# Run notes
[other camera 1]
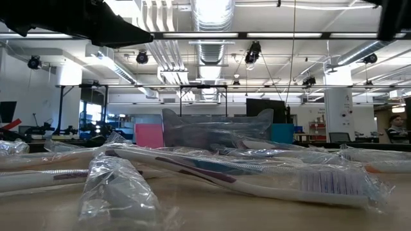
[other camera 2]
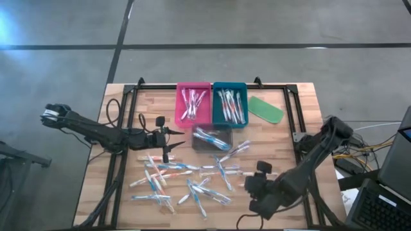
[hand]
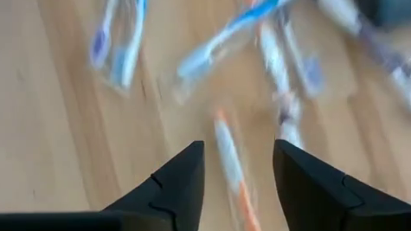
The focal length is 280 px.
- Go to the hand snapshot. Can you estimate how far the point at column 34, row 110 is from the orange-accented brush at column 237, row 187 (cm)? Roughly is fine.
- 17 cm
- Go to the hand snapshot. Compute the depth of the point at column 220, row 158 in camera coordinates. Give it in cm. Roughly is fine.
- 23 cm
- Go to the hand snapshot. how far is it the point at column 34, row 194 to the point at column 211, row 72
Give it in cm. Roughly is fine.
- 17 cm
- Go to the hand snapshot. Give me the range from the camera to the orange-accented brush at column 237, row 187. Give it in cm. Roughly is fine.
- 23 cm
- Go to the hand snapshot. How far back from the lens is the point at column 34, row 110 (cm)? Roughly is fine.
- 23 cm
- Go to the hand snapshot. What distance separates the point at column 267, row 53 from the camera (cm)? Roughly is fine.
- 24 cm
